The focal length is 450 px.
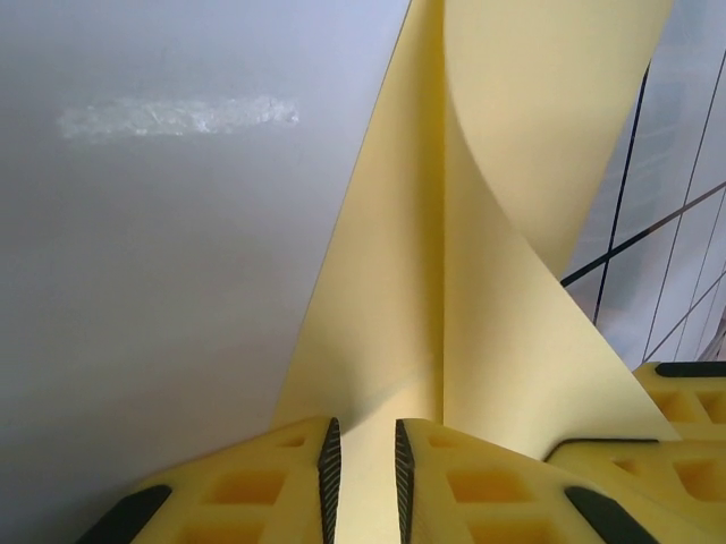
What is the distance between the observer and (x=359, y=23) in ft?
0.230

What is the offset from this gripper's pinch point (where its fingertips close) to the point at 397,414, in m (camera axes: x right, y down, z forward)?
(0.007, 0.000, 0.015)

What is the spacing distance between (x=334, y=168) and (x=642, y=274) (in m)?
0.207

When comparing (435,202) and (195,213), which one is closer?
(195,213)

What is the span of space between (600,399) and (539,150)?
64mm

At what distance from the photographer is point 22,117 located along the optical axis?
4.6 centimetres

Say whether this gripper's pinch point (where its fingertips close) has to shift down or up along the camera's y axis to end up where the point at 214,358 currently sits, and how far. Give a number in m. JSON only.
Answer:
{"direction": "up", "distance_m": 0.021}

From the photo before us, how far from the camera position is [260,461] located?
0.233 ft

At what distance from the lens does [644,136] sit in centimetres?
17.0

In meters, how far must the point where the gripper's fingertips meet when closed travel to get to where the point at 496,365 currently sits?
0.033

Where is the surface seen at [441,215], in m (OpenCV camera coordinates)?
(0.018, -0.013, 0.097)

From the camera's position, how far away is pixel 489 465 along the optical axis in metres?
0.070

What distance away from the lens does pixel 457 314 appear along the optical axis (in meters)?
0.099

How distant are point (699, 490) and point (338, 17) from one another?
12.4cm

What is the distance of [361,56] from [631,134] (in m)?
0.132

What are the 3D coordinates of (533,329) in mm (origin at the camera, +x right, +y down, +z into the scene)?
(38, 12, 97)

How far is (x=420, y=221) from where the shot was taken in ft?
0.305

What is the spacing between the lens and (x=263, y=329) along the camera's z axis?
7.5cm

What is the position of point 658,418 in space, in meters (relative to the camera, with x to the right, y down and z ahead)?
(0.069, 0.034, 0.103)

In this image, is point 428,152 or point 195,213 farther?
point 428,152

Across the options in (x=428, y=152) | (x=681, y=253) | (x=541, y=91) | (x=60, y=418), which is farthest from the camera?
(x=681, y=253)

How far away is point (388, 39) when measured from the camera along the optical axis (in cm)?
7.5

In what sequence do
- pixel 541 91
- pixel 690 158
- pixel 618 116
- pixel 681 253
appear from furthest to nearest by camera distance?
pixel 681 253 > pixel 690 158 > pixel 618 116 > pixel 541 91

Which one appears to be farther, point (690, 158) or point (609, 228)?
point (690, 158)

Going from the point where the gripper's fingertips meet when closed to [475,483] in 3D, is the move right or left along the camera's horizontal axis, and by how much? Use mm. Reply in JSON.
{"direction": "right", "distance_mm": 17}

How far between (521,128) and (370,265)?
0.055m

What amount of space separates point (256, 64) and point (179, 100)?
1.2 cm
